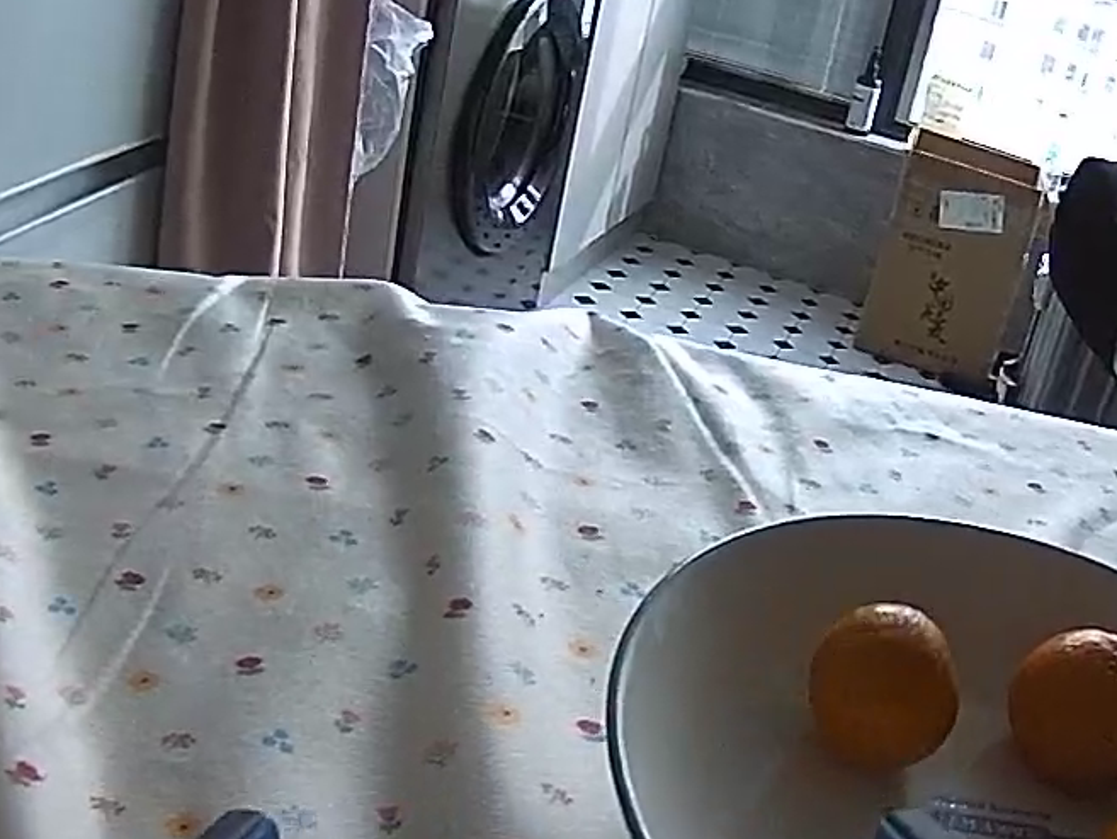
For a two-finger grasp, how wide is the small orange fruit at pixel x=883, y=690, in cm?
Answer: I'd estimate 3 centimetres.
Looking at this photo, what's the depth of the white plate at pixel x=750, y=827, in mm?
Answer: Maybe 273 millimetres.
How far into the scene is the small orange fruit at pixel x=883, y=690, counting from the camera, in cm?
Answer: About 29 centimetres from the camera.
